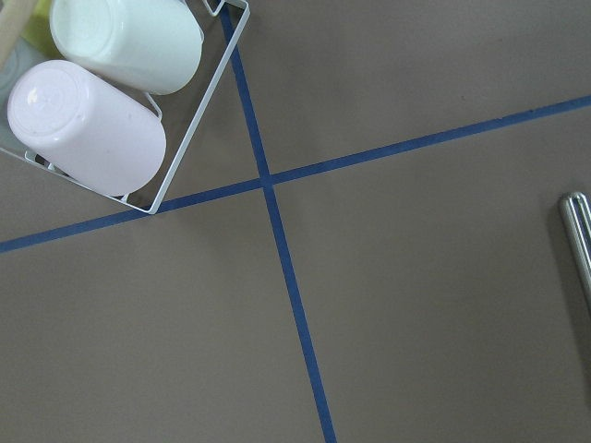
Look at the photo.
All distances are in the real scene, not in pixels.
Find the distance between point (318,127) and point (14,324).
About 0.343 m
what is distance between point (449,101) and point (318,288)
About 0.221 m
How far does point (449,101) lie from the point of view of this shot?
About 0.418 m
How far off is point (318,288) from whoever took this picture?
About 0.401 m
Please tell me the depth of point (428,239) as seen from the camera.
About 0.404 m
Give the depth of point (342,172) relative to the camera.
About 0.412 m
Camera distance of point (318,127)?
About 0.418 m
